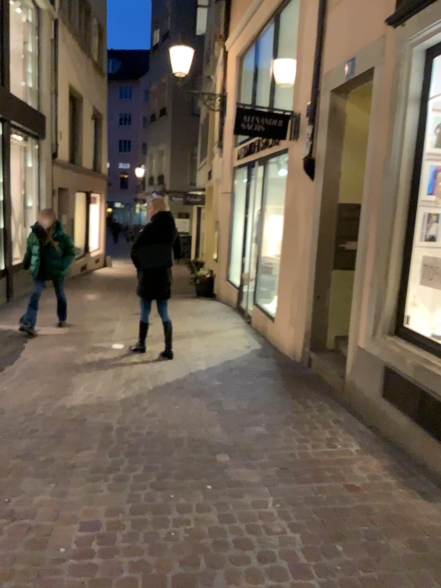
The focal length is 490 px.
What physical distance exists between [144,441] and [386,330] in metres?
1.91

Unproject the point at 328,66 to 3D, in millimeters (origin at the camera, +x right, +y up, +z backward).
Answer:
(1037, 2104, -4680)

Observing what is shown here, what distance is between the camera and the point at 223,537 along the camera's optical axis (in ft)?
7.27

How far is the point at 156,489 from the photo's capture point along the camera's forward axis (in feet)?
8.57

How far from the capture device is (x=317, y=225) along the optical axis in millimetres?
4930

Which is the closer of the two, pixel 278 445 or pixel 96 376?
pixel 278 445

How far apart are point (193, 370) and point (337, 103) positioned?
2.94 metres

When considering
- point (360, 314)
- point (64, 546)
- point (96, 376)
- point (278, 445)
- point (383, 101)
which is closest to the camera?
point (64, 546)

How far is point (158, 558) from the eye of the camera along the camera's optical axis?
81.4 inches

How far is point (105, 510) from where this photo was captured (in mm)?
2402

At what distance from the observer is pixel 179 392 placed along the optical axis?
4227 mm

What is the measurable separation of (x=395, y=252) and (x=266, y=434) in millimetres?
1590

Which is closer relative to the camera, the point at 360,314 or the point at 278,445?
the point at 278,445

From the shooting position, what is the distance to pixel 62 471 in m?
2.76

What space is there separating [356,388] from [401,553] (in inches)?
71.4

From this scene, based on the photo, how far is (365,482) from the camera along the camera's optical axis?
2.75 m

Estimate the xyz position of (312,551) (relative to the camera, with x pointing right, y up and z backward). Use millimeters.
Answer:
(402, -1144, -2131)

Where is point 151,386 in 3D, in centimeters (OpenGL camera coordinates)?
(-61, -88, -438)

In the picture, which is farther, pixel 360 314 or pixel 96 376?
pixel 96 376

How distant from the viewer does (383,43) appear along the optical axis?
354cm

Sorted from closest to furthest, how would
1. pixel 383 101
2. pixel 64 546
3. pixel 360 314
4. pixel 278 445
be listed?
pixel 64 546 < pixel 278 445 < pixel 383 101 < pixel 360 314

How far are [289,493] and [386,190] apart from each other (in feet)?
7.24

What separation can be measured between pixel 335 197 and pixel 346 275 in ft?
2.58
